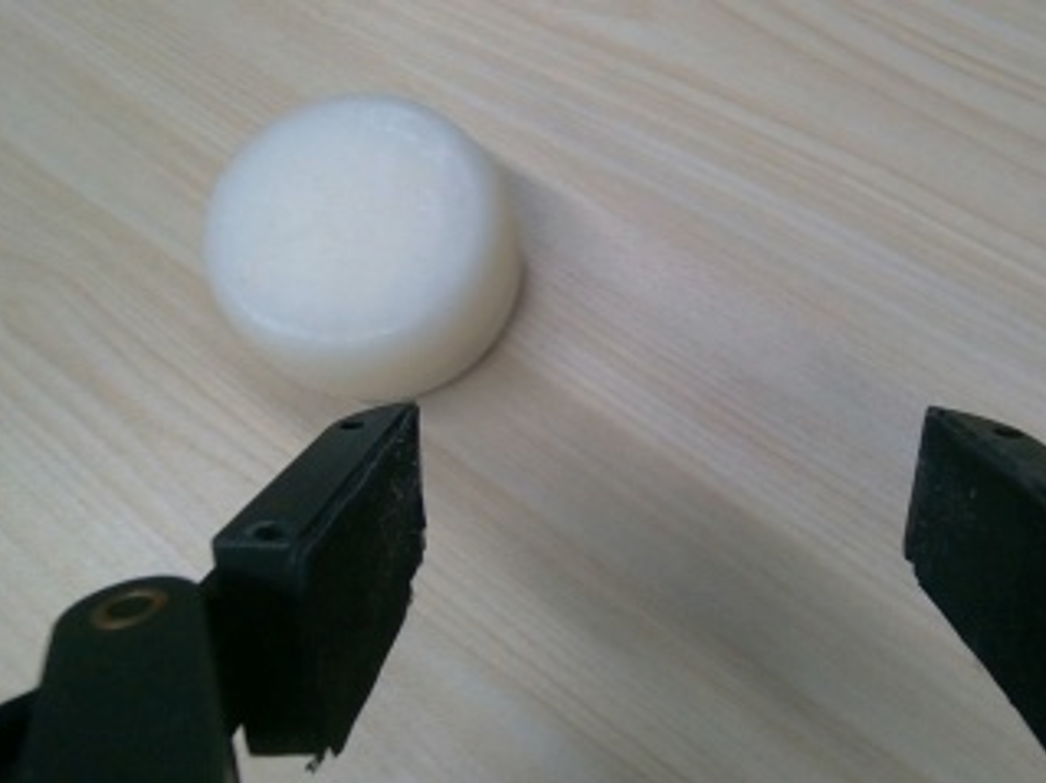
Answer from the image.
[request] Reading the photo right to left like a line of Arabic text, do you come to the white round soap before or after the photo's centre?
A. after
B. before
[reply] A
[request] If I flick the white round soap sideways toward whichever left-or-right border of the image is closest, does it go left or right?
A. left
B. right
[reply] A
